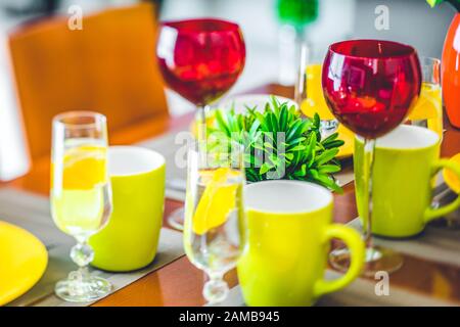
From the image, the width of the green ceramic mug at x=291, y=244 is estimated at 3.8 inches.
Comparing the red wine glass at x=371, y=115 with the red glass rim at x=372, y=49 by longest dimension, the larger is the red wine glass.
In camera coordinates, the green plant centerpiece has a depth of 44.7 inches.
